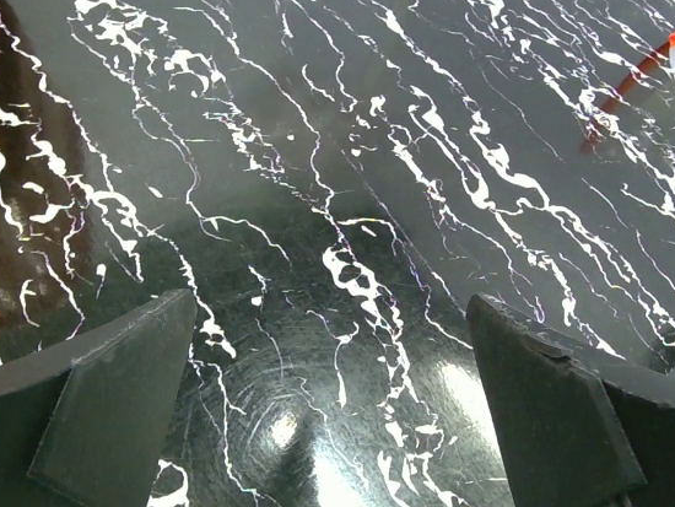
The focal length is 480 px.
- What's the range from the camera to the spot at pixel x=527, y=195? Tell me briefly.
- Around 37.7 centimetres.
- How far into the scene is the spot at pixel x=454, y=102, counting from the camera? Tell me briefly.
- That's 40.1 centimetres.
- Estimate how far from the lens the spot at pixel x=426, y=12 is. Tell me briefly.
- Roughly 44.3 centimetres from the viewpoint.
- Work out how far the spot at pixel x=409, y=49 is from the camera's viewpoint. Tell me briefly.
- About 41.5 centimetres from the camera.
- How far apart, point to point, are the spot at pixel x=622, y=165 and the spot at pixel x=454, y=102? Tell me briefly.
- It's about 16.3 centimetres.
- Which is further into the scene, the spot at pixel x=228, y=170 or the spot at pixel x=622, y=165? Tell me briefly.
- Probably the spot at pixel x=622, y=165.
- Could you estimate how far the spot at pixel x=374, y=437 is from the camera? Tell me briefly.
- About 27.1 centimetres from the camera.
